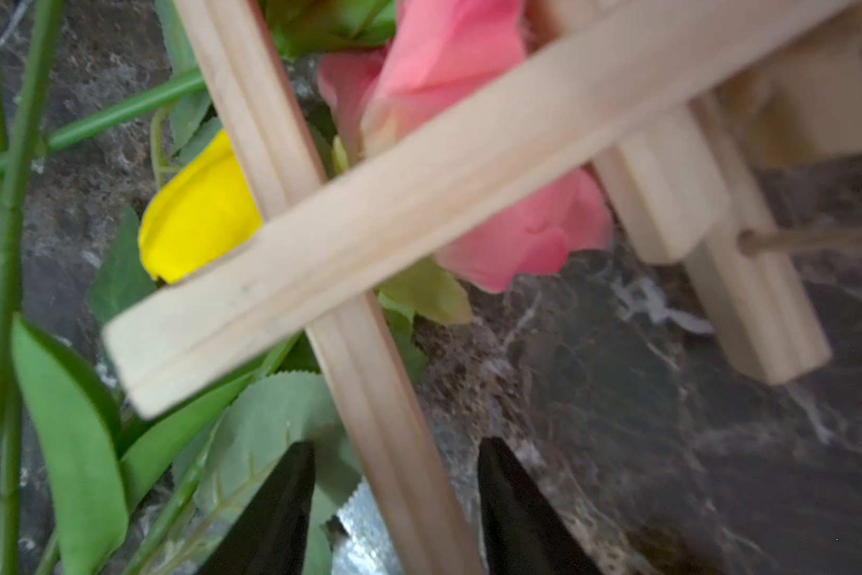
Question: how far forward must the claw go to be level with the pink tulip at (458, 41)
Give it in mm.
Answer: ~9 millimetres

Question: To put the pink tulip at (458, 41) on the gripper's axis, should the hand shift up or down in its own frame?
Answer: Up

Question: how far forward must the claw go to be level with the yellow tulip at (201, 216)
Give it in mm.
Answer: ~18 millimetres

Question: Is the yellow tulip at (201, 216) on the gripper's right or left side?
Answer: Left

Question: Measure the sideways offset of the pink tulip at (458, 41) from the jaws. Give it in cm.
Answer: 1.1 centimetres right

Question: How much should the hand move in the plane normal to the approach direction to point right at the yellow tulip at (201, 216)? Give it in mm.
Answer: 46 millimetres left, 59 millimetres up

